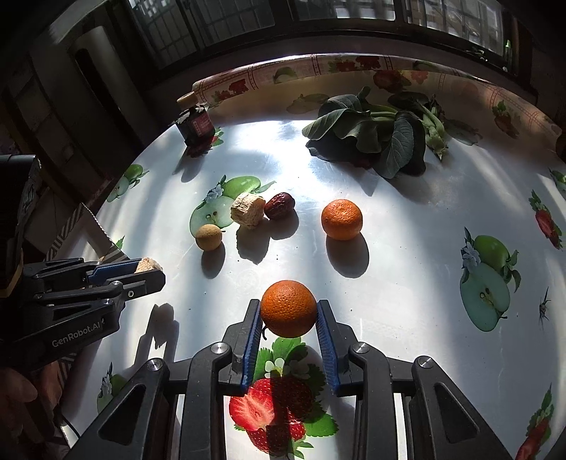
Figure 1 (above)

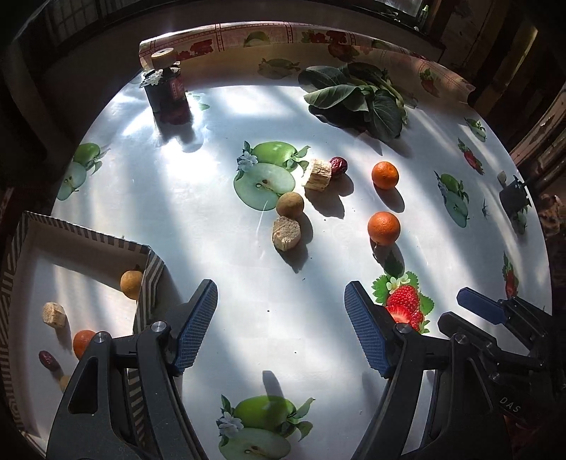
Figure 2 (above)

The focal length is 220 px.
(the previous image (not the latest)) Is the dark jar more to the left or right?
left
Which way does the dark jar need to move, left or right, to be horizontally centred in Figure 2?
right
